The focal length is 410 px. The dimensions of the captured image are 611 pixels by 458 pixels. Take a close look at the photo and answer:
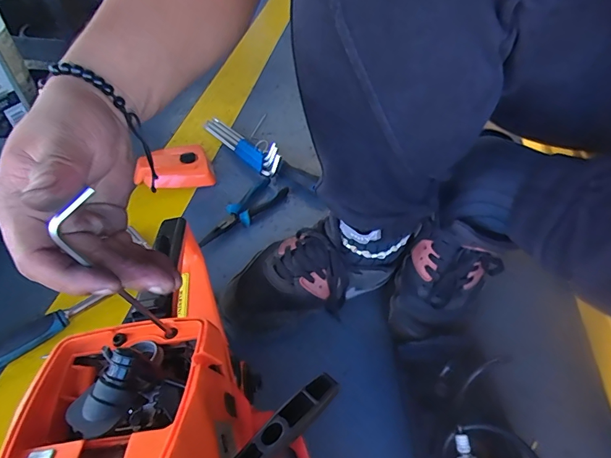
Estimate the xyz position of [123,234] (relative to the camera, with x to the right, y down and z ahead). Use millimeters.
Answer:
(-124, 4, 270)

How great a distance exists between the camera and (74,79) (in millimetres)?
247

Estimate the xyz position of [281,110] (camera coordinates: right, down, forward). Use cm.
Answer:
(-5.3, -25.0, 86.3)

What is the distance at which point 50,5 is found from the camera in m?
0.798

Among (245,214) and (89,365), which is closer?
(89,365)

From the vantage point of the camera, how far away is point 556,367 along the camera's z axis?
0.491 metres

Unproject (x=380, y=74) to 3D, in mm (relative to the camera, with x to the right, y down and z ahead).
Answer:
(43, -90, 241)

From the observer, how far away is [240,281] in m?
0.507

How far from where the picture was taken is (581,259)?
0.333 m

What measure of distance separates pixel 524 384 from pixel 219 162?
56.8cm

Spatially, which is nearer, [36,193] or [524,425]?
[36,193]

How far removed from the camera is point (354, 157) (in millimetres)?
322

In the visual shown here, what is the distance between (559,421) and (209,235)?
47.7cm

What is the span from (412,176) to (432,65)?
0.110m

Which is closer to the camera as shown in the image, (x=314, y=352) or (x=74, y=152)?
(x=74, y=152)

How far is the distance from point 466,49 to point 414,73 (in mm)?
28

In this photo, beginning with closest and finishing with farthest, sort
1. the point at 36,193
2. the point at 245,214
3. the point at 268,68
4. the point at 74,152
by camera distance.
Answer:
the point at 36,193, the point at 74,152, the point at 245,214, the point at 268,68

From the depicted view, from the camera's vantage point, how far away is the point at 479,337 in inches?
18.79

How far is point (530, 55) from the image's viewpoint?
0.236 m

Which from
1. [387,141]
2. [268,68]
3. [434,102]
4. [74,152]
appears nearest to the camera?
[74,152]

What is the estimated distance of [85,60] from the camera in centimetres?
24.9

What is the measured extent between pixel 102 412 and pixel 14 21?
962 mm

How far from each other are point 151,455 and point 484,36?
10.80 inches
